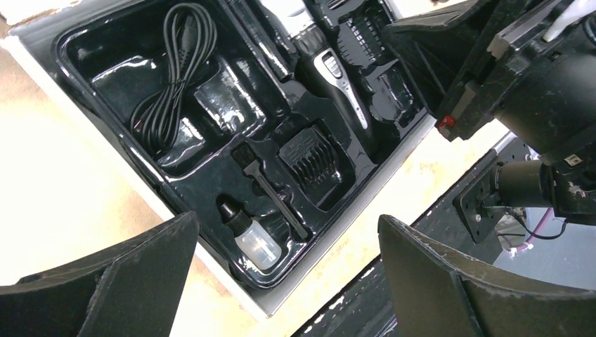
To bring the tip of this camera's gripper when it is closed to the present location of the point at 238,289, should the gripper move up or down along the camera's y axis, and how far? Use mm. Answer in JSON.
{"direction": "down", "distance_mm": 49}

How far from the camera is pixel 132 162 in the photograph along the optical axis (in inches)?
6.76

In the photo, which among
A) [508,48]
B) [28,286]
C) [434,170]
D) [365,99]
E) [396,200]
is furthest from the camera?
[434,170]

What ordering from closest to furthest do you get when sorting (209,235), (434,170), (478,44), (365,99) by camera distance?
(478,44) → (209,235) → (365,99) → (434,170)

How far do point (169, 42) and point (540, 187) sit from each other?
1.397 ft

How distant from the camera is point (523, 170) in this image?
1.259 feet

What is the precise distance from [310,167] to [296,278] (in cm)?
8.2

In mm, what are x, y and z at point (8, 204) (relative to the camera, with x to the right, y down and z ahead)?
(-180, 21, 183)

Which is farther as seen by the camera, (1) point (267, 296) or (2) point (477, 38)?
(1) point (267, 296)

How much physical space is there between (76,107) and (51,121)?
0.228 ft

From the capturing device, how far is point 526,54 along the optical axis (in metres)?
0.125

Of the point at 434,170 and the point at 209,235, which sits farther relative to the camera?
the point at 434,170

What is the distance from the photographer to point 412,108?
0.957 ft

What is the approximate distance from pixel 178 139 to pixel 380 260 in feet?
0.775

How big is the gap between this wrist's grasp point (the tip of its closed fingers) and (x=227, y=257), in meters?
0.066

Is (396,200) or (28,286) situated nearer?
(28,286)

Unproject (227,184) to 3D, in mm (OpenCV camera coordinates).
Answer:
(-49, 9, 198)

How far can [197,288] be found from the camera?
0.764ft

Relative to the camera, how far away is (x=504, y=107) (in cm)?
15.3

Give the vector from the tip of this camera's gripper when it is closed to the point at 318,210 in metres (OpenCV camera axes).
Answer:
(0.020, 0.006, 0.084)

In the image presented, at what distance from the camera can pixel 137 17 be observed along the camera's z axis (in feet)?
0.610

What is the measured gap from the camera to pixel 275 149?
0.221 meters

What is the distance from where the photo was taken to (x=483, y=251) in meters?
0.402

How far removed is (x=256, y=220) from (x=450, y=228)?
0.280m

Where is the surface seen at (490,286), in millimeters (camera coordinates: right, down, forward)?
(42, 25, 66)

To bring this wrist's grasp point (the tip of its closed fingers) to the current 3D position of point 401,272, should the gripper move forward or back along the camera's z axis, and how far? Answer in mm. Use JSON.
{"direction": "back", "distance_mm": 36}

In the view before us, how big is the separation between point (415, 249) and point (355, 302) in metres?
0.228
